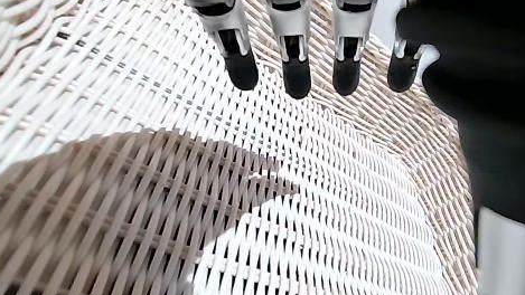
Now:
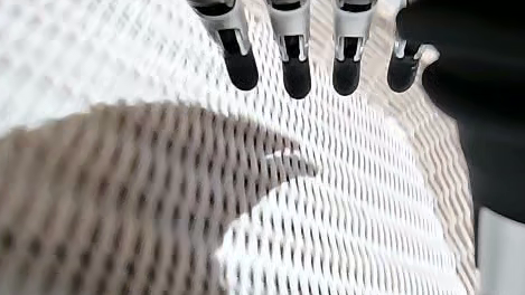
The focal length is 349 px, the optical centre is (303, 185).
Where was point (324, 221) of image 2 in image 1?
[319, 263]
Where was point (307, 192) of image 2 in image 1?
[304, 234]
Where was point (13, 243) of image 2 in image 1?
out of view
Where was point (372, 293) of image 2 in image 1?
out of view
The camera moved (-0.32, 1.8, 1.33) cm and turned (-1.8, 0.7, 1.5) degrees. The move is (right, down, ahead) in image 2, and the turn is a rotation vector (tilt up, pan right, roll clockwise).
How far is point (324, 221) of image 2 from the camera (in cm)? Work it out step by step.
Match in image 1: (319, 263)
Lens distortion: small
Corrected for the turn = (319, 263) rotated by (1.8, -0.7, -1.5) degrees = (317, 251)
Shift in y = 251 − 221 = 30 px
Pixels from centre = 251 − 185 = 66 px
Depth = (focal length × move down − pixels from centre × move ahead) ÷ shift = (349 × 1.8 − 66 × 1.33) ÷ 30 = (628.2 − 87.78) ÷ 30 = 540.42 ÷ 30 = 18.0 cm
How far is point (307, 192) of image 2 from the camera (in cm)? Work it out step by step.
Match in image 1: (304, 234)
Lens distortion: small
Corrected for the turn = (304, 234) rotated by (1.8, -0.7, -1.5) degrees = (301, 223)
Shift in y = 223 − 192 = 31 px
Pixels from centre = 223 − 185 = 38 px
Depth = (focal length × move down − pixels from centre × move ahead) ÷ shift = (349 × 1.8 − 38 × 1.33) ÷ 31 = (628.2 − 50.54) ÷ 31 = 577.66 ÷ 31 = 18.6 cm
